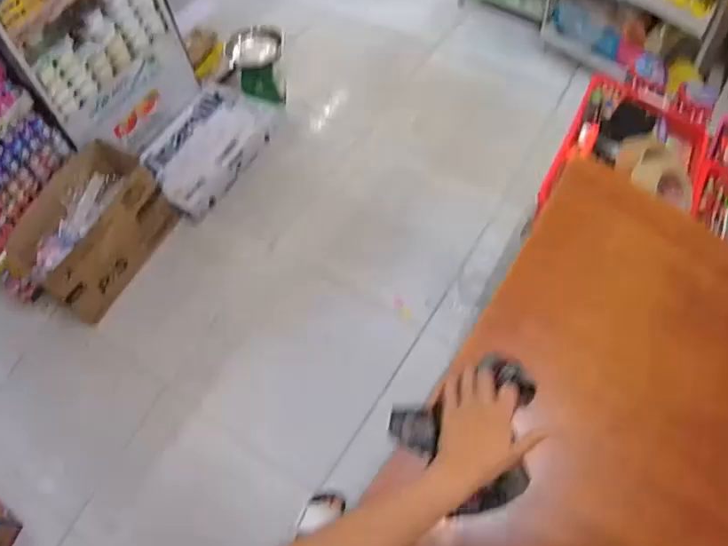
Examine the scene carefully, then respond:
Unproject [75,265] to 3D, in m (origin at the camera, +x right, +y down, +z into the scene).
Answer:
(-0.741, -0.028, 1.272)

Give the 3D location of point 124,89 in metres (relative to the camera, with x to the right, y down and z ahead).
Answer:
(-0.708, -0.555, 1.453)

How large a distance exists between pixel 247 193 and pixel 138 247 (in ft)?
1.231

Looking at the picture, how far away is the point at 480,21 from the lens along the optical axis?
1.971 metres

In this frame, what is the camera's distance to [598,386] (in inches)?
21.77

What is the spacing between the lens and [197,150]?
1579mm

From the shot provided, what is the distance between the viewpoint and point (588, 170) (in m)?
0.751

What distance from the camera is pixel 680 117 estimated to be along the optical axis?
0.893 metres

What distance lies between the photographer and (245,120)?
1643 mm

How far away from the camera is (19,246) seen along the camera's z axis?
1.380 metres

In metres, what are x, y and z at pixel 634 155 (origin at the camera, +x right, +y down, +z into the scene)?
(0.429, -0.192, 0.779)

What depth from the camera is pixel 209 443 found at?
4.326 feet

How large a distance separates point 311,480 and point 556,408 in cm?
87.9

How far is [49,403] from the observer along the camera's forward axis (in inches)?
53.93
